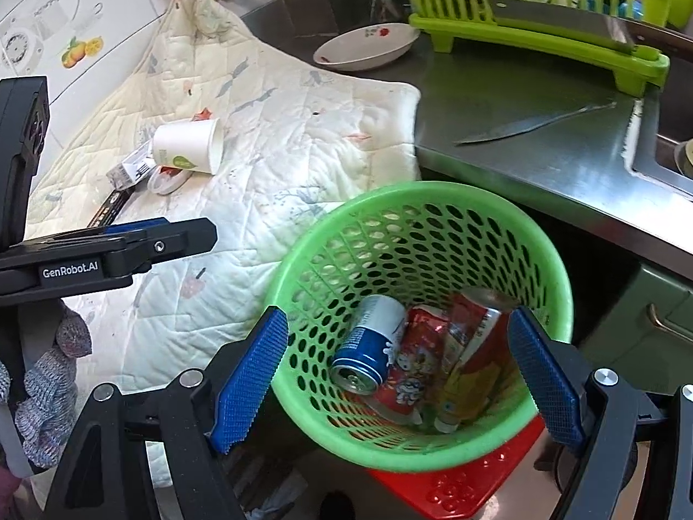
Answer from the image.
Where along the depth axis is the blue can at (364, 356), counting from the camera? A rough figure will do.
That's 33 cm.
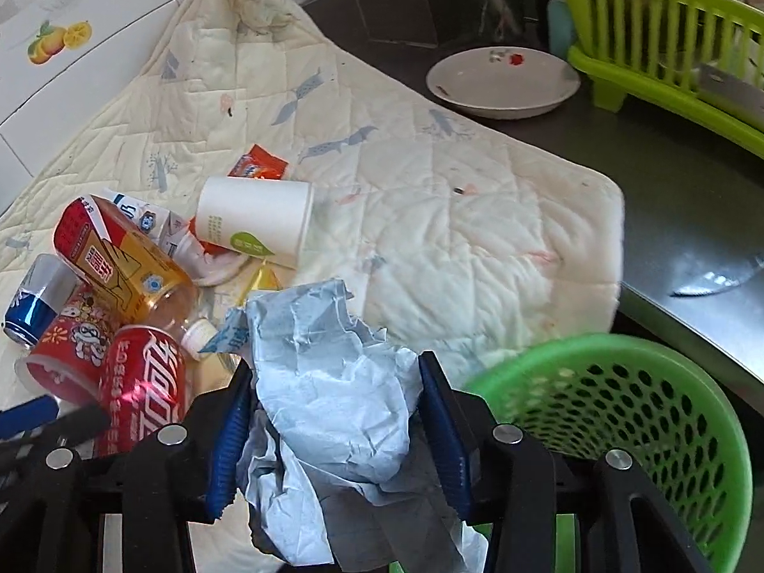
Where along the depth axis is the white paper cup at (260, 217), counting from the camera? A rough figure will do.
That's 28 cm.
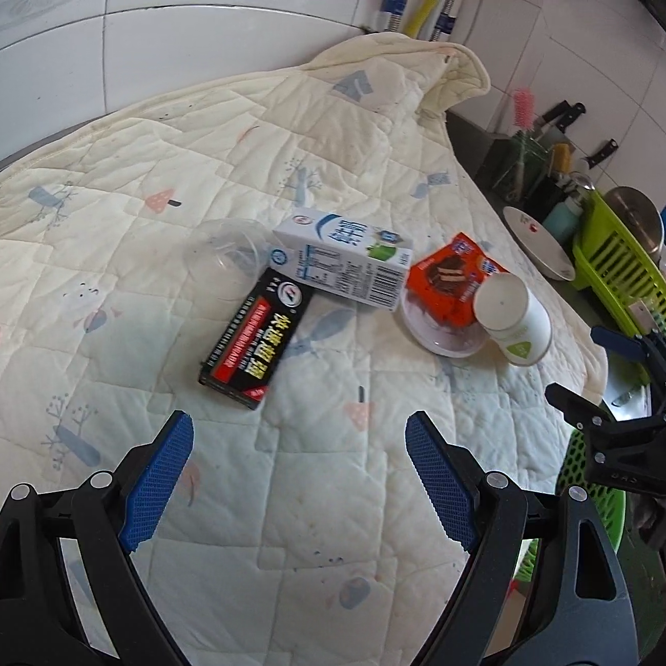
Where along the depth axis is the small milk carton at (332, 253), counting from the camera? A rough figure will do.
That's 23 cm.
